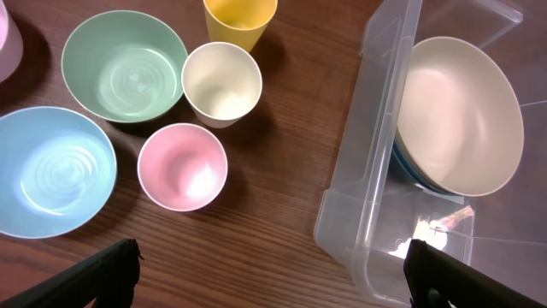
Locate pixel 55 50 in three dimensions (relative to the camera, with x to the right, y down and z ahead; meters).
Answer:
(-0.246, -0.116, 0.307)

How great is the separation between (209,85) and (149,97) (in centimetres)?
7.0

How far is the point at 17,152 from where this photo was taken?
275 millimetres

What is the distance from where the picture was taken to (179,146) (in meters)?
0.292

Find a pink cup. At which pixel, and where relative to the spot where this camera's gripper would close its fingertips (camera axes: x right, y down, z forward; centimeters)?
(182, 166), offset (-10.4, -2.0, 22.1)

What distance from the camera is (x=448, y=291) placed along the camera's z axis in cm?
7.3

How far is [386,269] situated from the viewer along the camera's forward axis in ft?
1.202

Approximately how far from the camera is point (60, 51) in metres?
0.309

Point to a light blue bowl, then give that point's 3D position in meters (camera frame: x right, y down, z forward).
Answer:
(52, 172), at (-0.233, 0.019, 0.289)

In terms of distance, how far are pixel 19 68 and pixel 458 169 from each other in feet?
1.769

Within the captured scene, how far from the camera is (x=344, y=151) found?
13.76 inches

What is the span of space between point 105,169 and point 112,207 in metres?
0.041

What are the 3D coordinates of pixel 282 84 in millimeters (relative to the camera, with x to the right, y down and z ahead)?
(11, -93, 368)

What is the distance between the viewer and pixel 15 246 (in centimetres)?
27.4

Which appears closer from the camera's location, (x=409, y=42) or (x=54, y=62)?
(x=409, y=42)

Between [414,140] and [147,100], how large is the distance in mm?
344

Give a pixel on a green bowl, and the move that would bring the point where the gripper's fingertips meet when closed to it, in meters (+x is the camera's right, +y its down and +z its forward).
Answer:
(124, 67), offset (-0.174, -0.135, 0.225)

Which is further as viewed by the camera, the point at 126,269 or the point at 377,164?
the point at 377,164

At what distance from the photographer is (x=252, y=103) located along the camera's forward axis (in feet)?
0.897

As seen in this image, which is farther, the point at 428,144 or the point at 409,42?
the point at 428,144
